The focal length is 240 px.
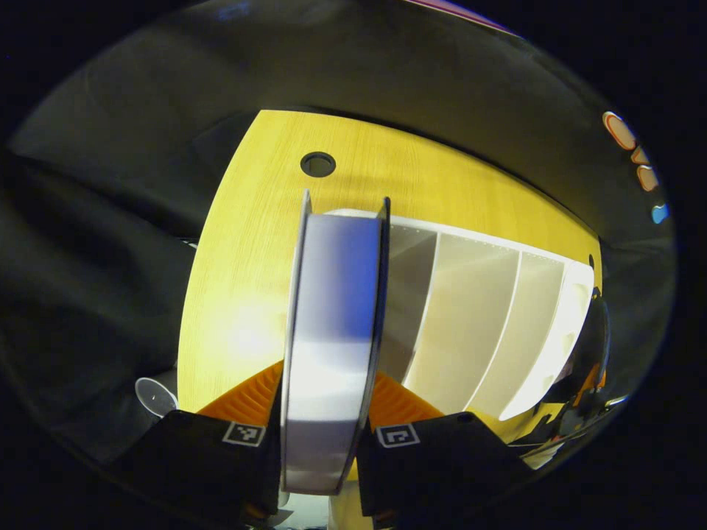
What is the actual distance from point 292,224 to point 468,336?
0.260 metres

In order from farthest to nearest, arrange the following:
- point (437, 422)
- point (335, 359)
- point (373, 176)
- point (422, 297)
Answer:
point (373, 176) > point (422, 297) > point (335, 359) > point (437, 422)

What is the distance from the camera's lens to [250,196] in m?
0.296

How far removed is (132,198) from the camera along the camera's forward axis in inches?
12.02

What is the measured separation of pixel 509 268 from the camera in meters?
0.165

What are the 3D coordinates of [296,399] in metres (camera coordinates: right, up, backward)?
(-0.024, -0.069, -0.088)

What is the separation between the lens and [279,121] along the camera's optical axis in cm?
32.6

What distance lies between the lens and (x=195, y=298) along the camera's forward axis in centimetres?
25.9

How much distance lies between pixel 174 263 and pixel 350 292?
0.685 meters

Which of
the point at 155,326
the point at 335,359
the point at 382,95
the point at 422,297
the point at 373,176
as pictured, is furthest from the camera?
the point at 155,326

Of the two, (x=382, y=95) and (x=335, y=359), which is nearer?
(x=335, y=359)

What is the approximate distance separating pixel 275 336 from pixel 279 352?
2.6 cm

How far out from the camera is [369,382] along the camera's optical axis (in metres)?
0.092

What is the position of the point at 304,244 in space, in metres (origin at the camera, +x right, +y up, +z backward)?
(-0.022, 0.010, -0.103)

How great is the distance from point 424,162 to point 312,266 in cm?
36.9

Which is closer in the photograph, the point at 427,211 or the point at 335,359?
the point at 335,359

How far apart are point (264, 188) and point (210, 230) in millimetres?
102

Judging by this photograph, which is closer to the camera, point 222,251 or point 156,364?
point 222,251

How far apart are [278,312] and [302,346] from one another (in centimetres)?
20.4

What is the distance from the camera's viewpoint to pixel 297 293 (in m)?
0.098

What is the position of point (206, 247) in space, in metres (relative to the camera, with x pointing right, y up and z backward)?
(-0.196, 0.028, -0.273)

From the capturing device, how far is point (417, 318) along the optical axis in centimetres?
15.4

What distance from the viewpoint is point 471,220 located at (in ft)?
1.225
